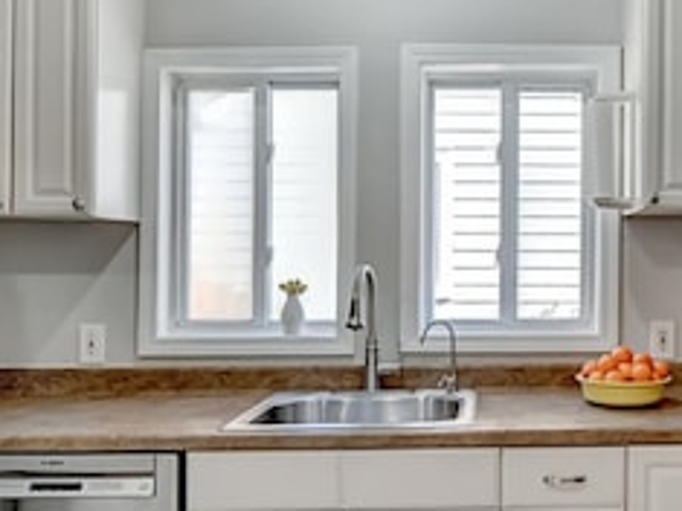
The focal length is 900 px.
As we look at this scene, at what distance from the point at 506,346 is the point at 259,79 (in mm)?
1127

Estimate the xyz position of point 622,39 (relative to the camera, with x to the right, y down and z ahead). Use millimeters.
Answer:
(863, -662, 2657)

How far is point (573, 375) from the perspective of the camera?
8.78 feet

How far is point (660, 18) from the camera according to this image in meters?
2.36

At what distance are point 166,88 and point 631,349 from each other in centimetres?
163

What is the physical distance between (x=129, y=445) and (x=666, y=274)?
1580 mm

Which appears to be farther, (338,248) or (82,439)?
(338,248)

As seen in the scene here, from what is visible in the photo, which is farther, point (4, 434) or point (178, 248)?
point (178, 248)

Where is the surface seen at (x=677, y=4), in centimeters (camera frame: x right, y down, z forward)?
(92, -69, 234)

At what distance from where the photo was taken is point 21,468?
2.25 m

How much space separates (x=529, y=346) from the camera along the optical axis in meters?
2.72

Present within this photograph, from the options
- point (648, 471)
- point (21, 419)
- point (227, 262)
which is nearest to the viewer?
point (648, 471)

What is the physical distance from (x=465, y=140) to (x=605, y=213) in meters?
0.49

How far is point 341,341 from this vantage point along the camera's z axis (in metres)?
2.81

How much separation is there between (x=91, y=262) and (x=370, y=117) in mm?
954

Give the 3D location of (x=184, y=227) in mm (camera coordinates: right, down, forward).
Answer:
(-462, -85, 2939)

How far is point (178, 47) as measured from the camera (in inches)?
114

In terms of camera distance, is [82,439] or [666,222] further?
[666,222]

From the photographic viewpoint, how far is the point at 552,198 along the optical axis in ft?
9.04

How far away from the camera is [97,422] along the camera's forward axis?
7.79ft

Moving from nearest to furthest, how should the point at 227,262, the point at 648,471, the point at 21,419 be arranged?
1. the point at 648,471
2. the point at 21,419
3. the point at 227,262

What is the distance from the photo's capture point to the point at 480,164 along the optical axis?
9.14 ft

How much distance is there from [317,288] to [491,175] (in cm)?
65
